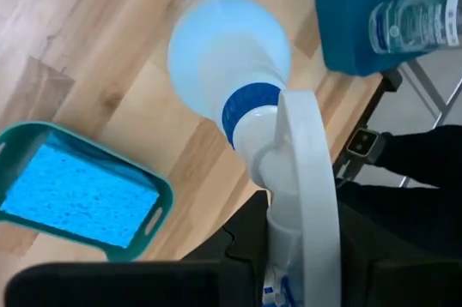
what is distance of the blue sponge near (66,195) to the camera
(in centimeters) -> approximately 23.5 cm
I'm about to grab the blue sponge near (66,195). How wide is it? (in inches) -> approximately 2.4 in
